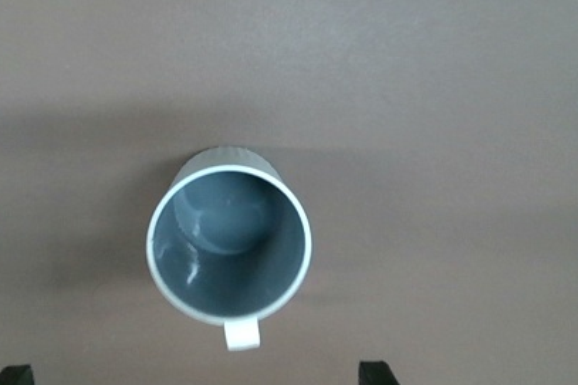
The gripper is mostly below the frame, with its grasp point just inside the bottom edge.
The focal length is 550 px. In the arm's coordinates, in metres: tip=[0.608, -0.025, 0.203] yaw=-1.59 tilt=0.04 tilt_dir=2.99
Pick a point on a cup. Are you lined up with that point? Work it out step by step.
Cup: pixel (227, 247)
Going straight down, the gripper lands at: (215, 215)
Gap right in the picture ≈ 0.007 m
Gap up in the picture ≈ -0.023 m
Picture right, in the arm's axes = (cos(yaw), sin(yaw)) = (cos(-1.59), sin(-1.59)) = (-0.019, -1.000)
Picture up, in the arm's axes = (-sin(yaw), cos(yaw)) = (1.000, -0.019)
Move = gap right * picture right + gap up * picture up = 0.007 * (-0.019, -1.000) + (-0.023) * (1.000, -0.019) = (-0.023, -0.007) m
Target = tip + move = (0.608, -0.025) + (-0.023, -0.007) = (0.585, -0.032) m
Length of the move = sqrt((-0.023)^2 + (-0.007)^2) = 0.024 m
Lined up (within 0.02 m)? 0.024 >= 0.02, so no
